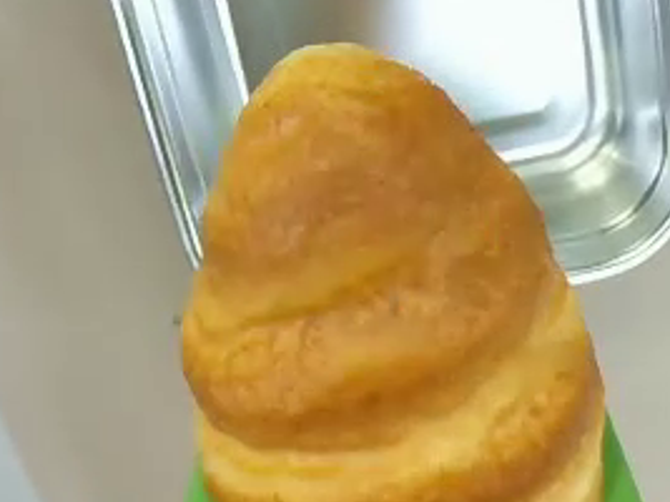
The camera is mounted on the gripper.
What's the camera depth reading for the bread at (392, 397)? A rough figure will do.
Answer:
~10 centimetres
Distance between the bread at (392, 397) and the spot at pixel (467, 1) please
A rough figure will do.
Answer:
~17 centimetres
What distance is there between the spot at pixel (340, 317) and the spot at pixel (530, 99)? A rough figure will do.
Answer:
~18 centimetres
